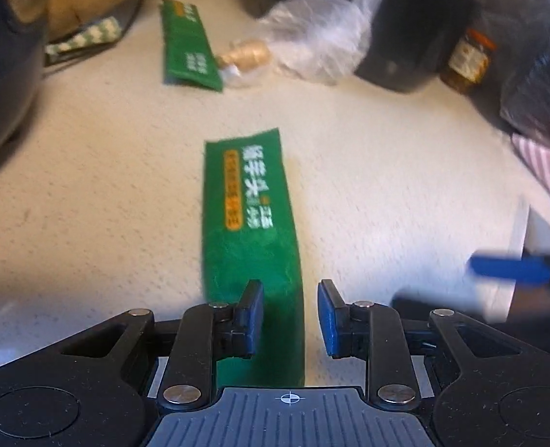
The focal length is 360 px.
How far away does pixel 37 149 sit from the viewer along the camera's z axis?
0.214m

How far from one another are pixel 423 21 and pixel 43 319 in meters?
0.462

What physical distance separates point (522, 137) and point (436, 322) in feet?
1.707

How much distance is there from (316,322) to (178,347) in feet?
0.427

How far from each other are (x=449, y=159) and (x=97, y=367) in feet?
1.305

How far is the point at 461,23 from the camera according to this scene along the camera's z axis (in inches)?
14.58

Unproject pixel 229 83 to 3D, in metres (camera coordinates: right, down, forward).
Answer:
(-0.045, -0.134, 0.328)

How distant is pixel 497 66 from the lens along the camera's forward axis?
1.638 feet

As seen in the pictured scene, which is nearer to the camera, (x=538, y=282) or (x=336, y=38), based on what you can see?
(x=538, y=282)

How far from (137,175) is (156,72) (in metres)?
0.144

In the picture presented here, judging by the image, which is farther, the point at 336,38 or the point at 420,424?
the point at 336,38

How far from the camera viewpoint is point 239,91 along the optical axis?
0.330 meters

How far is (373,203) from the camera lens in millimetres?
279

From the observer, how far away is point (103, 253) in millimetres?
185

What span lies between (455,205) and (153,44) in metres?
0.359

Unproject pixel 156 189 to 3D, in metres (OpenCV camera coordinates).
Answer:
(-0.077, -0.021, 0.225)

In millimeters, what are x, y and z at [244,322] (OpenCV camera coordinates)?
(-9, 28, 100)

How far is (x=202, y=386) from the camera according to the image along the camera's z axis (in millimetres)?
64

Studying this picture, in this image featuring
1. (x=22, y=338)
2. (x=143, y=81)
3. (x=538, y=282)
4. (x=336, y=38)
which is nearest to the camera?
(x=22, y=338)

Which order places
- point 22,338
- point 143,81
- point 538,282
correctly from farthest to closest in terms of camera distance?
point 143,81, point 538,282, point 22,338

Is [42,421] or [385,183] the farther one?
[385,183]

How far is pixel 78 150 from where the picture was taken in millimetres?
225

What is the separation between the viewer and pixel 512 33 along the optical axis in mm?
465
